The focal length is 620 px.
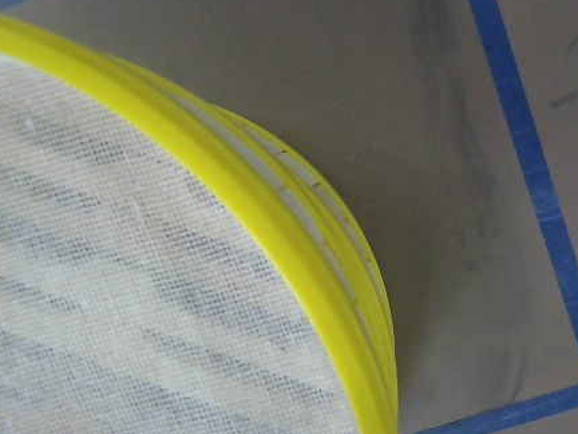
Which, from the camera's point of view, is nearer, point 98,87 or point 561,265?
point 98,87

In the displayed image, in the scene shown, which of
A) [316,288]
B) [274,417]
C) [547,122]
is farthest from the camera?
[547,122]

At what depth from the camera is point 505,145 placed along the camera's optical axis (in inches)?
9.55

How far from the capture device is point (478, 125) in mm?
243

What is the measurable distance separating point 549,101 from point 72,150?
0.176 m

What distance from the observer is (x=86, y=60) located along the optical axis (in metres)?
0.125

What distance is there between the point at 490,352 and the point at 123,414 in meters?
0.154

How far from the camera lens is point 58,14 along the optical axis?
26.6 centimetres

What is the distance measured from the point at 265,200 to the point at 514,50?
16.1cm

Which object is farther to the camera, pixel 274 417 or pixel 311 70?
pixel 311 70

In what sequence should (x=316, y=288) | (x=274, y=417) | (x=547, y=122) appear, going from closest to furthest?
(x=316, y=288) < (x=274, y=417) < (x=547, y=122)

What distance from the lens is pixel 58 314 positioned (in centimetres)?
16.9

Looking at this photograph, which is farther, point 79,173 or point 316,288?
point 79,173

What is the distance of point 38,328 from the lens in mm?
171

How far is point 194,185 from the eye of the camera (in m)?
0.156

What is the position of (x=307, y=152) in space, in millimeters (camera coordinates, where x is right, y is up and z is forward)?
(8, 27, 256)

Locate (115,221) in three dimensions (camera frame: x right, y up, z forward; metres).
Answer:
(-0.044, -0.001, 0.162)

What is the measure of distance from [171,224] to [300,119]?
110mm

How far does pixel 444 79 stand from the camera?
243 mm

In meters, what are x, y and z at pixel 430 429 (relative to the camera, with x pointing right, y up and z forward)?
(0.061, -0.093, 0.262)

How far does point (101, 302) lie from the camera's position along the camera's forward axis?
6.56 inches

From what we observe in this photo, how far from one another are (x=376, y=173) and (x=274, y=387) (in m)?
0.118

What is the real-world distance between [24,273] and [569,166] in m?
0.197
